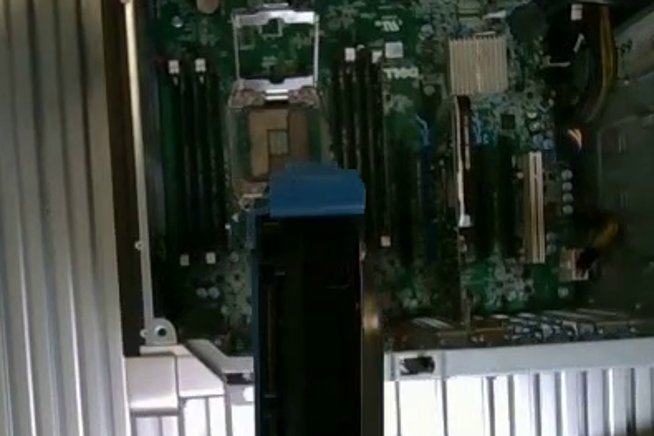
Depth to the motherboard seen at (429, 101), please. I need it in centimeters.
51.3 centimeters

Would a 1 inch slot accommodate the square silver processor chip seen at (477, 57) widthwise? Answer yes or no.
no

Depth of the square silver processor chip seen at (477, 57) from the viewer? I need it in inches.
19.9 inches

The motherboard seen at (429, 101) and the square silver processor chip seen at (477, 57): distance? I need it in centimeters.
4.9 centimeters

